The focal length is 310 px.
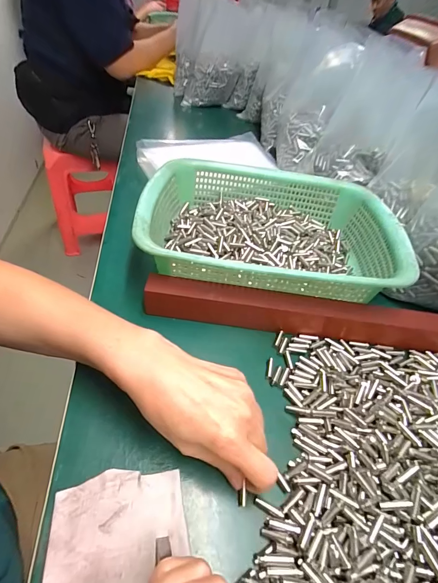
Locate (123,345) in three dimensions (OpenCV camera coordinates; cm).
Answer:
(-6.9, 4.0, 22.4)

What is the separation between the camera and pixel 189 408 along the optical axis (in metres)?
0.204

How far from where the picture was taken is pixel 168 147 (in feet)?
1.864

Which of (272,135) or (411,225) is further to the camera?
(272,135)

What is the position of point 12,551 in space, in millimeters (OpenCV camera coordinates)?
(-193, 244, 289)

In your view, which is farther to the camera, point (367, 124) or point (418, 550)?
point (367, 124)

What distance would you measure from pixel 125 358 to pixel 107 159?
116.4 centimetres

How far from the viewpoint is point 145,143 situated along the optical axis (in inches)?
21.44

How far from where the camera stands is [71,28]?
32.03 inches

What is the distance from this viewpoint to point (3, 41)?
106.5 centimetres

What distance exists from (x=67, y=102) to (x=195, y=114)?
49.1 centimetres

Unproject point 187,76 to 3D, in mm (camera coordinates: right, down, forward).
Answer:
(-86, -582, 836)

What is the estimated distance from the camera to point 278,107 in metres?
0.672

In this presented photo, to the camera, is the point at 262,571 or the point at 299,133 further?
the point at 299,133

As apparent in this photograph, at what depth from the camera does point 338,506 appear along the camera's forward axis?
0.212 m

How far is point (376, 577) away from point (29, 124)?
5.092ft

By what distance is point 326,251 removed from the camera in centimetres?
41.2

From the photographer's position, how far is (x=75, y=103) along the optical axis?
1.025 m

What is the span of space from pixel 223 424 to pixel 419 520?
153 millimetres

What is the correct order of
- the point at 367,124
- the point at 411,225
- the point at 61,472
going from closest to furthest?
the point at 61,472, the point at 411,225, the point at 367,124

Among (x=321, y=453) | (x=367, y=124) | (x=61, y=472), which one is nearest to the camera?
(x=61, y=472)

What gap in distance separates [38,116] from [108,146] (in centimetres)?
24.1

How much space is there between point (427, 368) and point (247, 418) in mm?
221
